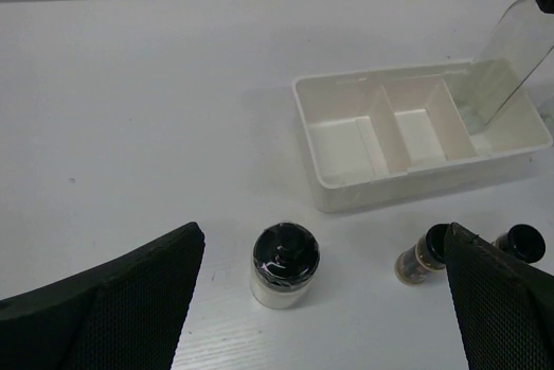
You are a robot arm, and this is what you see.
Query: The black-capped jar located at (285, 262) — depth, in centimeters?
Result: Approximately 34.9 centimeters.
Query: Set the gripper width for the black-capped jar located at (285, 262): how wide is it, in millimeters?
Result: Looks like 54 millimeters.
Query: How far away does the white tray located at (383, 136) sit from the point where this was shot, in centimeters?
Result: It's 54.0 centimeters away.
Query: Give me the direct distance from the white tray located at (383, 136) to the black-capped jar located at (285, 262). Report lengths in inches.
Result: Somewhere around 9.9 inches.
